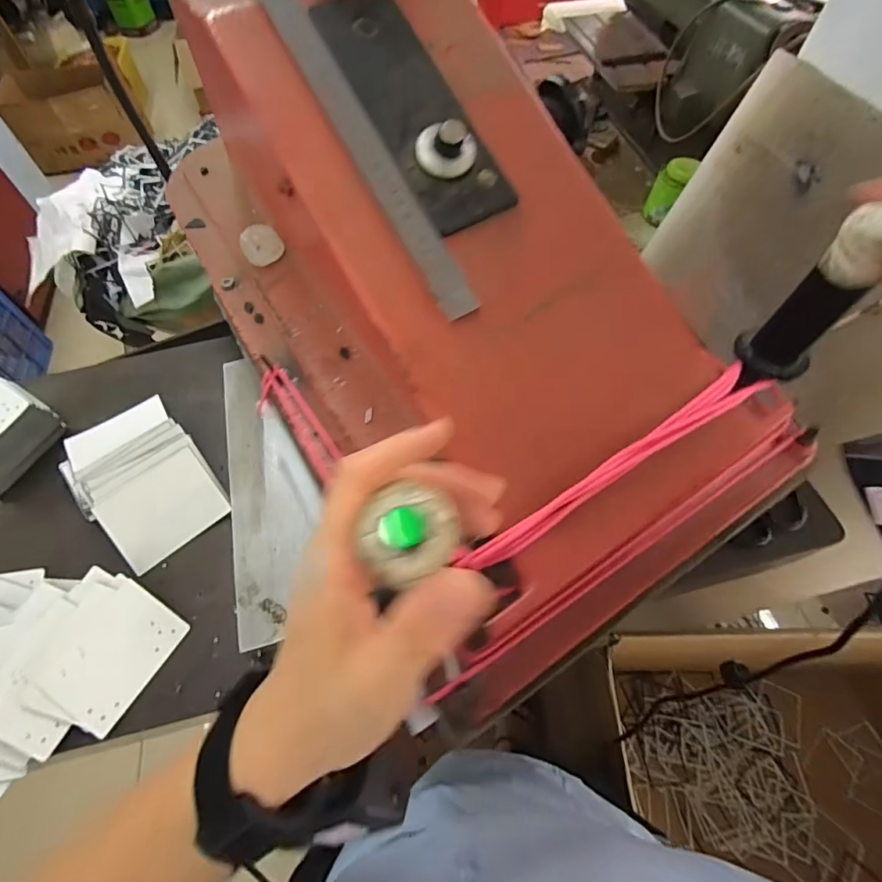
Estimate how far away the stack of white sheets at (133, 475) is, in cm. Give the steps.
Edge pixels: (99, 424), (182, 548)
Real span: about 16.0 cm
Span in the image = sqrt((182 - 99)^2 + (548 - 424)^2) = 149 px
Focal length: about 480 px
Distance from the camera = focal length * real span / span in the image = 480 * 16.0 / 149 = 51.5 cm
